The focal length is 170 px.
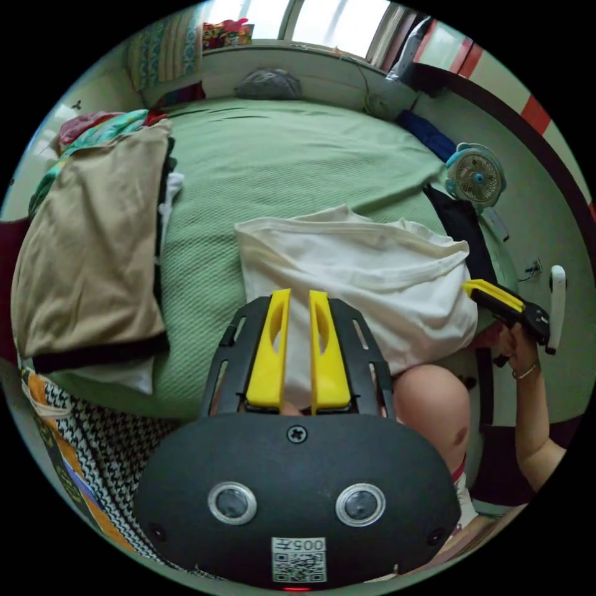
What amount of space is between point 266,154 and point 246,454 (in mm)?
571

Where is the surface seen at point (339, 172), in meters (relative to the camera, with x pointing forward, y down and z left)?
(0.408, -0.371, -0.106)

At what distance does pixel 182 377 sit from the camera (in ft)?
0.722

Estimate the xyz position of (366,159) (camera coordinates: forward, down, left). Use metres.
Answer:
(0.466, -0.509, -0.229)

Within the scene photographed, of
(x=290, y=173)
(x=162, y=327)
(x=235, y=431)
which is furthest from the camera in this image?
(x=290, y=173)

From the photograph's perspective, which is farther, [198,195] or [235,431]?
[198,195]

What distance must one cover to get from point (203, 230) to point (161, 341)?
20.3cm

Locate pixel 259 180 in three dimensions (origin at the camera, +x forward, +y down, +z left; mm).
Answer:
(333, -281, 97)

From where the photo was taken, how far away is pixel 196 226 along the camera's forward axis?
271 millimetres

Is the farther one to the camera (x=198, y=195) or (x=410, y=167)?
(x=410, y=167)

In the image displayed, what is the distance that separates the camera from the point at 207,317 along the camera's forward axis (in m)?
0.247

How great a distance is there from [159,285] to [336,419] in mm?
296

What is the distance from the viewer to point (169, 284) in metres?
0.244

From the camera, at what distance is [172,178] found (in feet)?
0.807

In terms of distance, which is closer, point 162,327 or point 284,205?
point 162,327

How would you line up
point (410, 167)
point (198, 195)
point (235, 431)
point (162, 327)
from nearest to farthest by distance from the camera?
1. point (235, 431)
2. point (162, 327)
3. point (198, 195)
4. point (410, 167)

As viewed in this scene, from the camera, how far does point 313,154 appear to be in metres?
0.409

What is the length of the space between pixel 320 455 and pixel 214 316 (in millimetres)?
252

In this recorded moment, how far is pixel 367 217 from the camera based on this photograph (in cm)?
36.2

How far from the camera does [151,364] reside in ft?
0.659

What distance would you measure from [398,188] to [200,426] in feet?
2.078

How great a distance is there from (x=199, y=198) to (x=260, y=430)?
40.4 centimetres

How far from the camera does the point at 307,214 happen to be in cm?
32.8
